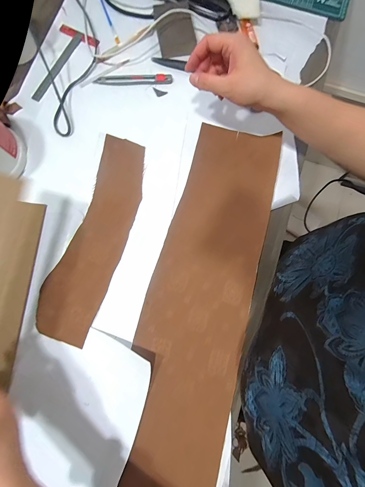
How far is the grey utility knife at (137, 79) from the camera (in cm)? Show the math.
Edge pixels: (93, 81), (173, 78)
True span parallel to the image plane ≈ 15.6 cm
Apparent span = √((173 − 93)² + (81 − 78)²) = 80 px
Focal length ≈ 230 px
Depth = focal length × true span ÷ apparent span = 230 × 15.6 ÷ 80 = 44.9 cm
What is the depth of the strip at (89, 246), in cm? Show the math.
Edge pixels: (136, 143), (52, 339)
True span parallel to the image plane ≈ 36.3 cm
Apparent span = √((136 − 52)² + (339 − 143)²) = 213 px
Depth = focal length × true span ÷ apparent span = 230 × 36.3 ÷ 213 = 39.2 cm
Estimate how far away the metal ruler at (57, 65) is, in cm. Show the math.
Edge pixels: (79, 32), (37, 102)
True span parallel to the image plane ≈ 16.3 cm
Apparent span = √((79 − 37)² + (102 − 32)²) = 82 px
Depth = focal length × true span ÷ apparent span = 230 × 16.3 ÷ 82 = 45.7 cm
